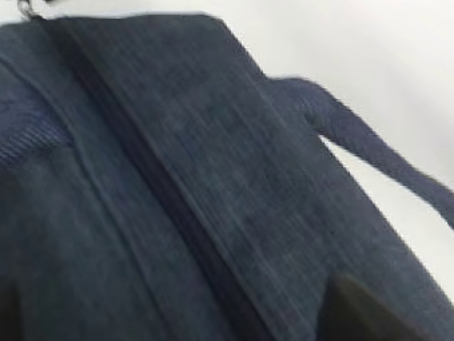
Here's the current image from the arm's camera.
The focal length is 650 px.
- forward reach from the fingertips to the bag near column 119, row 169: 3 centimetres
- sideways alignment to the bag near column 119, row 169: Left 1 centimetre
